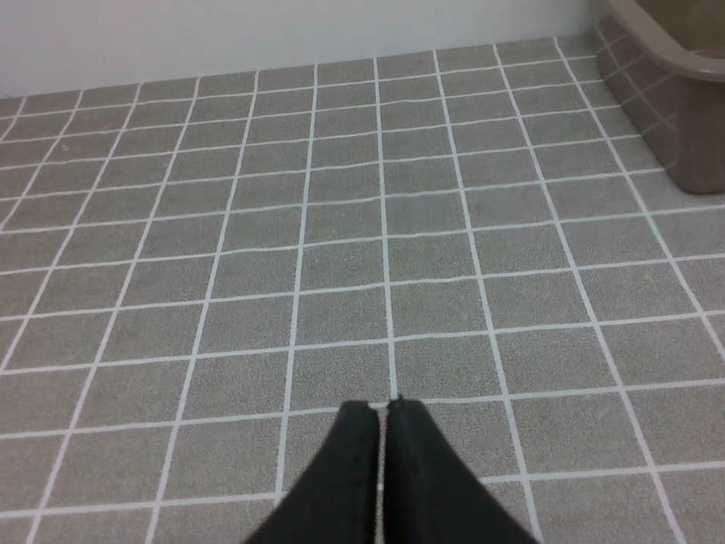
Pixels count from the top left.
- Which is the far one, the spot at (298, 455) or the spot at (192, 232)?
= spot at (192, 232)
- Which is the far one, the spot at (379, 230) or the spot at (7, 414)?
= spot at (379, 230)
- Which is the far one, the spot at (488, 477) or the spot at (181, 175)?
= spot at (181, 175)
